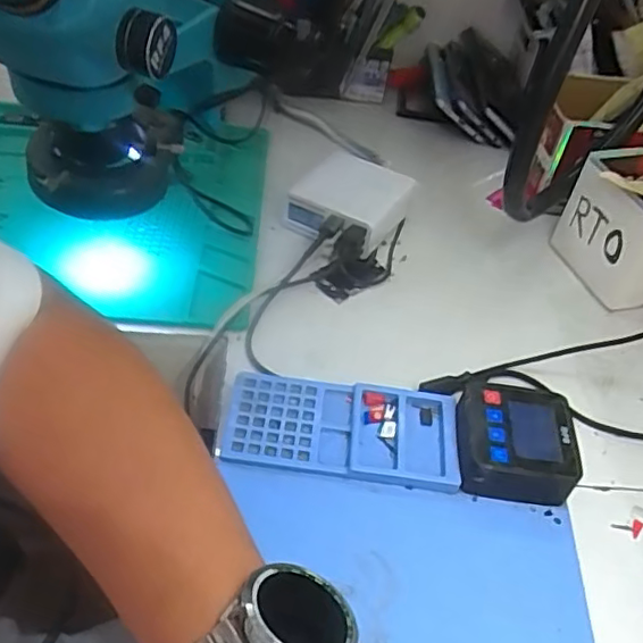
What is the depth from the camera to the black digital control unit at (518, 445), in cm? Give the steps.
Edges: (456, 444), (578, 444)
Actual span across the view ≈ 7.8 cm
Span in pixels = 578 - 456 = 122 px
Focal length ≈ 660 px
Distance from the camera = focal length · actual span / span in pixels = 660 · 7.8 / 122 = 42.2 cm
